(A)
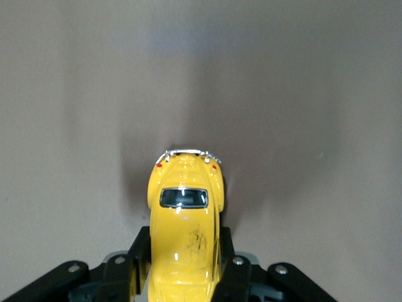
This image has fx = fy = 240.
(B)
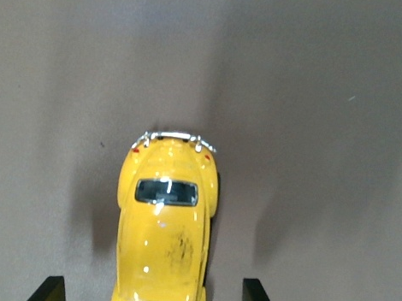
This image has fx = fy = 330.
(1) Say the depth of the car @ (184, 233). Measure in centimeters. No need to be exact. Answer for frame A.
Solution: 13cm
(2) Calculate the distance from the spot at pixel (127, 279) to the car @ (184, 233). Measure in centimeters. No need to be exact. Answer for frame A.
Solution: 4cm
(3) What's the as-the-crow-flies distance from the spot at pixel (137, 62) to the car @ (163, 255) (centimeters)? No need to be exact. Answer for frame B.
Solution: 9cm
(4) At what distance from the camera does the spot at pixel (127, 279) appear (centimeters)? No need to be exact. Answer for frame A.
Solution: 10cm
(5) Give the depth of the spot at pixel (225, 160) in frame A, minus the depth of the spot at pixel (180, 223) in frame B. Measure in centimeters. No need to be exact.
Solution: 2cm
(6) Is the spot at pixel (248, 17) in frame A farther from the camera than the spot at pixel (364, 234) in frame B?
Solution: no
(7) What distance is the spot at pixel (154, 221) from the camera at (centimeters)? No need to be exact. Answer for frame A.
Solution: 13cm
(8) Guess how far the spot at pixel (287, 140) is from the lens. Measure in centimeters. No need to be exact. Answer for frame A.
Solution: 16cm
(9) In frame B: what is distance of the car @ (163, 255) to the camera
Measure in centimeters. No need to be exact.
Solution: 14cm
